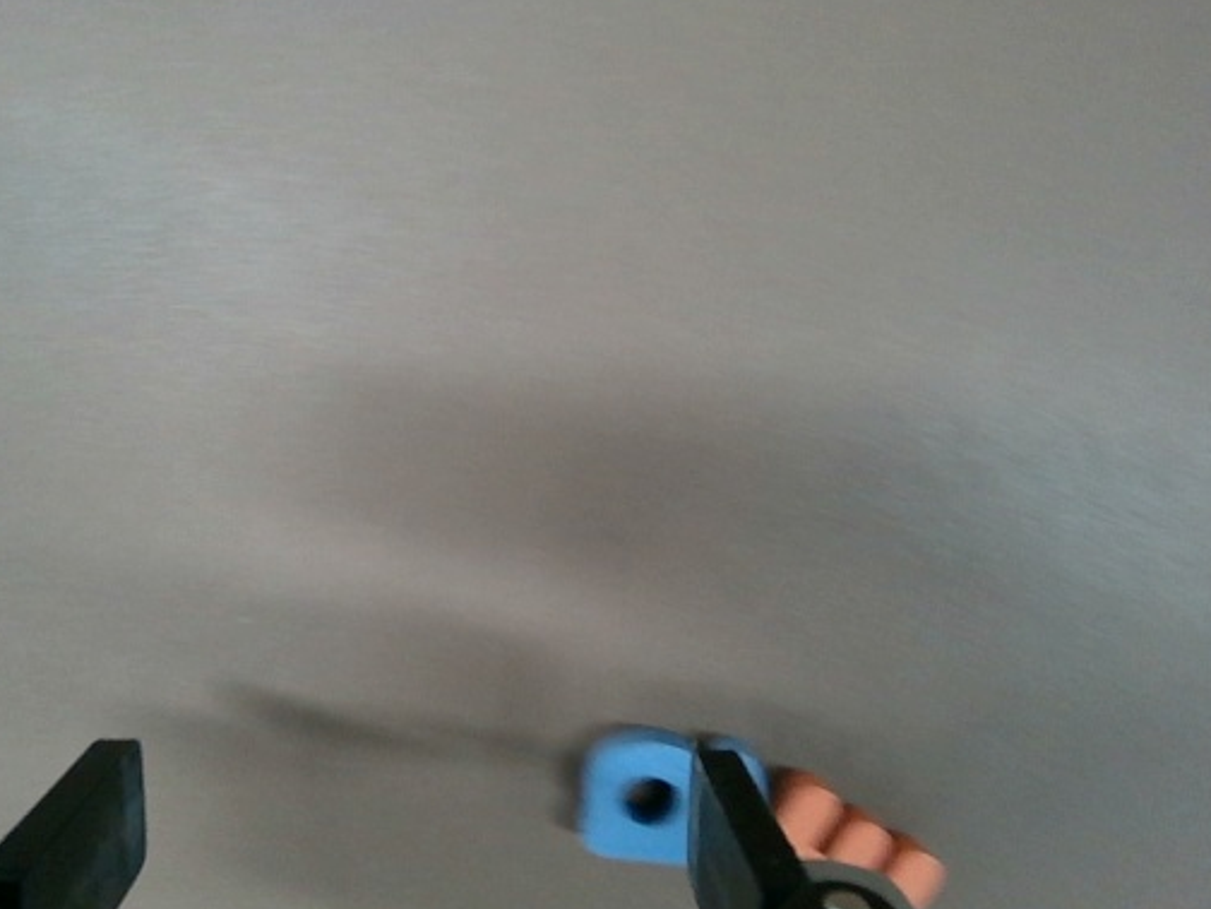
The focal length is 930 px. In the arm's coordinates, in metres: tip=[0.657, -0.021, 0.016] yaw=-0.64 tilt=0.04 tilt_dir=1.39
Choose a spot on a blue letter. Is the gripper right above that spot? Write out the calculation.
Blue letter: pixel (637, 797)
Where the gripper would land: (426, 745)
Error right in the picture: about 0.042 m
Error up in the picture: about -0.010 m
Picture right, in the arm's axes = (cos(yaw), sin(yaw)) = (cos(-0.64), sin(-0.64)) = (0.802, -0.597)
Picture up, in the arm's axes = (-sin(yaw), cos(yaw)) = (0.597, 0.802)
Move = error right * picture right + error up * picture up = 0.042 * (0.802, -0.597) + (-0.010) * (0.597, 0.802) = (0.028, -0.033) m
Goal = tip + move = (0.657, -0.021) + (0.028, -0.033) = (0.685, -0.054) m
Length of the move = sqrt(0.028^2 + (-0.033)^2) = 0.043 m
Lined up (within 0.02 m)? 0.043 >= 0.02, so no
